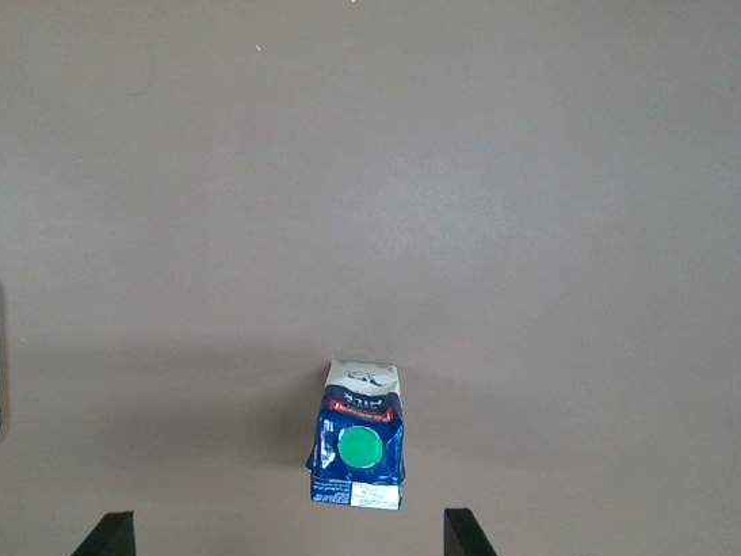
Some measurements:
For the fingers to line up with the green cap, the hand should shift 0.042 m right.
